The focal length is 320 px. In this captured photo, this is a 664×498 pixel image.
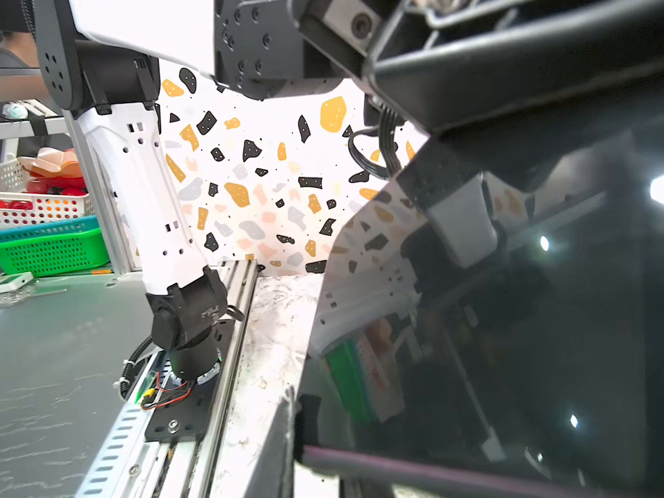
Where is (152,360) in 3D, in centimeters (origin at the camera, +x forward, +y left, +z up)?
(47.3, 26.8, -15.5)

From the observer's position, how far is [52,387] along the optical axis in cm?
43.8

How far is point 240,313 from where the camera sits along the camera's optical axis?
513 mm

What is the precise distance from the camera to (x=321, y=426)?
7.6cm

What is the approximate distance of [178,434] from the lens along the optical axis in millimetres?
375

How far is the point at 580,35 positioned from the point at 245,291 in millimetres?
635

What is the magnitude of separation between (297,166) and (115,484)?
1.787 feet

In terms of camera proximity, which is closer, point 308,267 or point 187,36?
point 187,36

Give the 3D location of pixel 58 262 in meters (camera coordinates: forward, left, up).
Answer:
(0.668, 0.589, -0.027)

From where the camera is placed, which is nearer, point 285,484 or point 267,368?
point 285,484

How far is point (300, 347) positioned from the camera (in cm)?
50.8

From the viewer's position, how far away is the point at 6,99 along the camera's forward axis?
595mm

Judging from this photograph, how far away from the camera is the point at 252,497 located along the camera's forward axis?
0.207 ft

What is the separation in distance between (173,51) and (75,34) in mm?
130

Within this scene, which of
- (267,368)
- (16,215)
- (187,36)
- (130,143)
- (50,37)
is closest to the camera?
(187,36)

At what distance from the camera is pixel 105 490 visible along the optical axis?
329 millimetres

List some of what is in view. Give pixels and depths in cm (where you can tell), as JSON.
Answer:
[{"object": "phone case", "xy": [463, 476]}, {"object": "green basket", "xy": [41, 250], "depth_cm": 64.6}]

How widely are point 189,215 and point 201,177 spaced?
0.286ft
